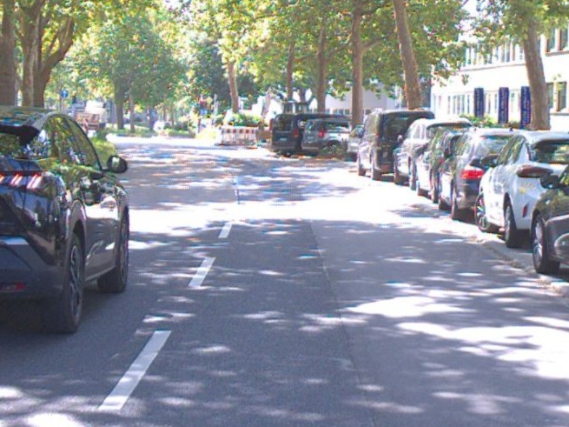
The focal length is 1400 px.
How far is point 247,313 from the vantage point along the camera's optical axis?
445 inches

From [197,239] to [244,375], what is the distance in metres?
10.4

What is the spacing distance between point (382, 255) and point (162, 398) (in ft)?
29.2

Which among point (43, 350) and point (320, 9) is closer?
point (43, 350)

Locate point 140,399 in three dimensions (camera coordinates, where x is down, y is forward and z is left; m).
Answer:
(0.96, 7.77, 0.78)

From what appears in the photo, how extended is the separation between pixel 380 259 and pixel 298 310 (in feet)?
14.5

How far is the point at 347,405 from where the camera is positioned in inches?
297

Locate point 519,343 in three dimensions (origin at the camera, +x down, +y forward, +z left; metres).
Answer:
(0.85, 9.68, -1.63)

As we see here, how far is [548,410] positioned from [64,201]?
4.07 meters

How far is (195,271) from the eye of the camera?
14.7 meters

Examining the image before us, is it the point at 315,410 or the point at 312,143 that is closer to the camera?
the point at 315,410

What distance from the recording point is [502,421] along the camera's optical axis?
7.09 m

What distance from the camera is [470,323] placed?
35.3 feet

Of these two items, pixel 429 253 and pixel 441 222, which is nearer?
pixel 429 253

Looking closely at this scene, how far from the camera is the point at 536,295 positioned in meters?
12.5

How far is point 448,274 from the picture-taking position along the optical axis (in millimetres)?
14377

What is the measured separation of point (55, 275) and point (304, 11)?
175ft

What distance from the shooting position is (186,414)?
24.3 ft

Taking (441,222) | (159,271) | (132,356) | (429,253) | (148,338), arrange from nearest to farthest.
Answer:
(132,356) → (148,338) → (159,271) → (429,253) → (441,222)

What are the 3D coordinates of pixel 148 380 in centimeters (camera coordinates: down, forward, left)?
(92, 830, 79)

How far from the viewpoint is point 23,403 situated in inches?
302

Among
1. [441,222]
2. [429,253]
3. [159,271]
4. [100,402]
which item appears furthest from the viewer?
[441,222]

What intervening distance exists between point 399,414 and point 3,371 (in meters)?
2.61
